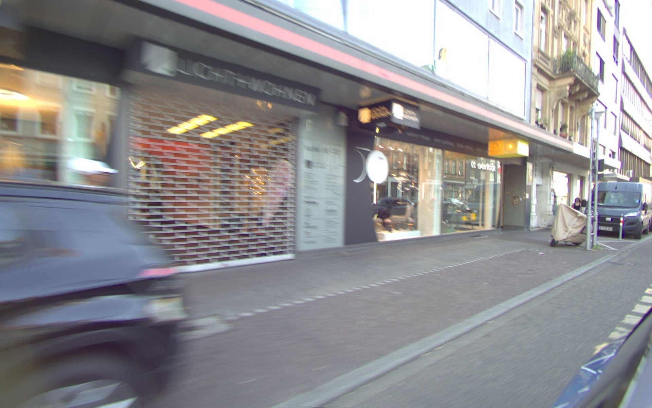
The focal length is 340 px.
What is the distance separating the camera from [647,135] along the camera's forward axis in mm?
41138

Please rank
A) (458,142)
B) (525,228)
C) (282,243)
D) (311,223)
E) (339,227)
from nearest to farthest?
(282,243) < (311,223) < (339,227) < (458,142) < (525,228)

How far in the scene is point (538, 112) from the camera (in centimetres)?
1844

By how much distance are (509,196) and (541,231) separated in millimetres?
2090

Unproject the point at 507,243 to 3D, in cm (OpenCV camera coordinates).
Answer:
(586, 132, 1062)

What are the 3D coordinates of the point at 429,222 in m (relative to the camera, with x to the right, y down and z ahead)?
(3.65, 0.74, 11.38)

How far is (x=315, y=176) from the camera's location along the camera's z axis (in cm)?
765

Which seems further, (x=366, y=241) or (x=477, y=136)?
(x=477, y=136)

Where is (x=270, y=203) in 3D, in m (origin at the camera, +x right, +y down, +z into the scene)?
(-1.19, 0.08, 7.83)

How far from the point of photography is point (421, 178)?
38.1ft

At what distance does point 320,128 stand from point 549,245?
325 inches

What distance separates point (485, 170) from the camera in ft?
49.0

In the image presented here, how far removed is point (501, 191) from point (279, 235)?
14.2 metres

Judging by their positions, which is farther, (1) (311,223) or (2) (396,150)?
(2) (396,150)

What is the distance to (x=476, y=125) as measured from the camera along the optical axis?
10246 millimetres

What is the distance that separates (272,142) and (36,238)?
6601mm

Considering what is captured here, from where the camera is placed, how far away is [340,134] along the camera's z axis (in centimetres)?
811

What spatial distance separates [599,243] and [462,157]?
18.9 ft

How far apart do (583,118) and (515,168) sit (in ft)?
39.0

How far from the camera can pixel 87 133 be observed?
509 cm

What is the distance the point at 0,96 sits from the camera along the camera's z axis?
6200 mm

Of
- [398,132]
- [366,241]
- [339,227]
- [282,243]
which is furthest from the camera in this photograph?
[398,132]

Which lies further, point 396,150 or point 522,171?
point 522,171
